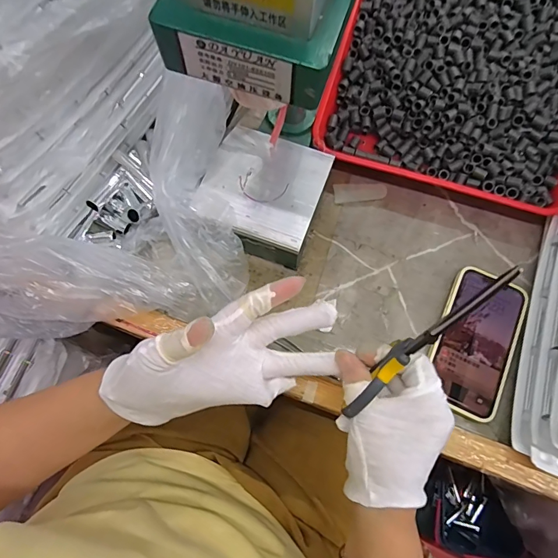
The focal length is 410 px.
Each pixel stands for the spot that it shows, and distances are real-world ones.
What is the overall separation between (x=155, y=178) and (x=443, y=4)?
39.0cm

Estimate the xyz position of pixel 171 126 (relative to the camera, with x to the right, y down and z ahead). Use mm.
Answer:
(-96, -137, 368)

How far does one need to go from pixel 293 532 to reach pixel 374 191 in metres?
0.372

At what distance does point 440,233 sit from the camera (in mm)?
472

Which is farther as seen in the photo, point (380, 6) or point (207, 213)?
point (380, 6)

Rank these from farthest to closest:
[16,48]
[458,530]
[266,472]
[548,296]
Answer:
[458,530], [266,472], [548,296], [16,48]

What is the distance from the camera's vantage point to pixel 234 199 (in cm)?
41.8

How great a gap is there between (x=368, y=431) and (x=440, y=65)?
1.341ft

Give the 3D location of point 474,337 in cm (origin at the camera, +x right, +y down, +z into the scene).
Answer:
(20.1, 6.0, 42.0)

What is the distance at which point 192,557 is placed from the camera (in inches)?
11.78

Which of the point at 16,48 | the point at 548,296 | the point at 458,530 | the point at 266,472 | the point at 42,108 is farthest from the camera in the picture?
the point at 458,530

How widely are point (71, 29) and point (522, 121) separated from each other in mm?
449

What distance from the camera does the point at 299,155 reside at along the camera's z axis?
1.456 ft

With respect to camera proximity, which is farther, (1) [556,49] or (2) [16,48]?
(1) [556,49]

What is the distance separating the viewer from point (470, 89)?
0.455 metres

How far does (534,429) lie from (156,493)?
34.6cm

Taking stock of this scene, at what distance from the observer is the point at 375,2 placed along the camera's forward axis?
0.483m

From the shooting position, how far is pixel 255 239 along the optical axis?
0.414 metres

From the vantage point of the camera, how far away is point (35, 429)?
0.307 meters

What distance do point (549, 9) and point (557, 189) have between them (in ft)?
0.691

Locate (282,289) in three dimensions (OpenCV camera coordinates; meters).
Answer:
(0.002, 0.008, 0.299)

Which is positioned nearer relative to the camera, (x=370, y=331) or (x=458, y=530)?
(x=370, y=331)

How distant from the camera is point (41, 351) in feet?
1.747
